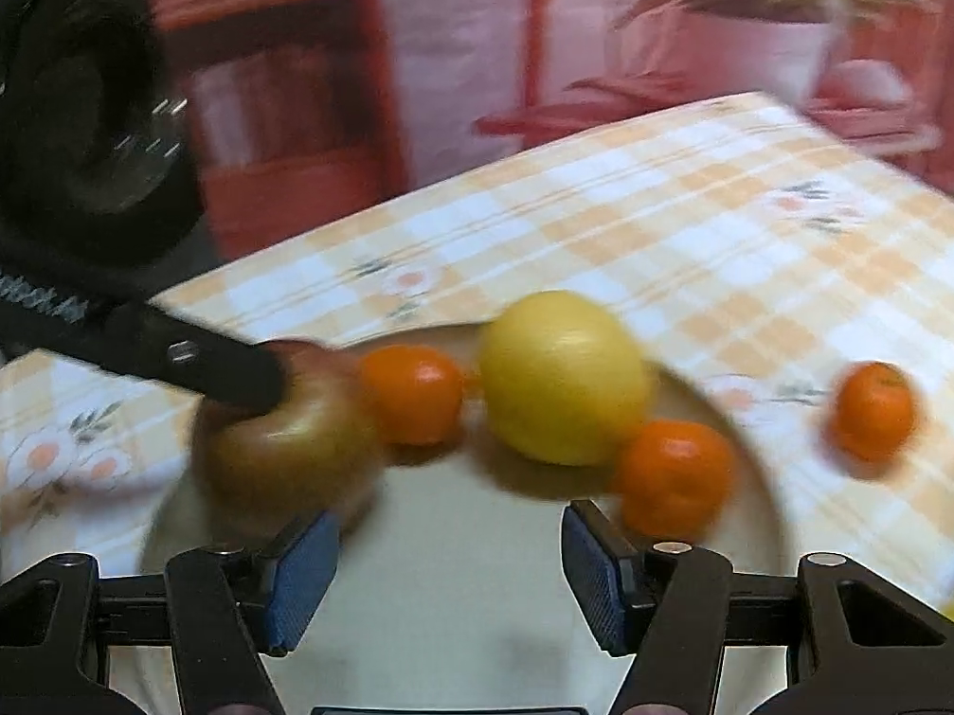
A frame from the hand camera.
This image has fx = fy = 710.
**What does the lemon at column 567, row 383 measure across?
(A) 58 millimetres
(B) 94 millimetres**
A

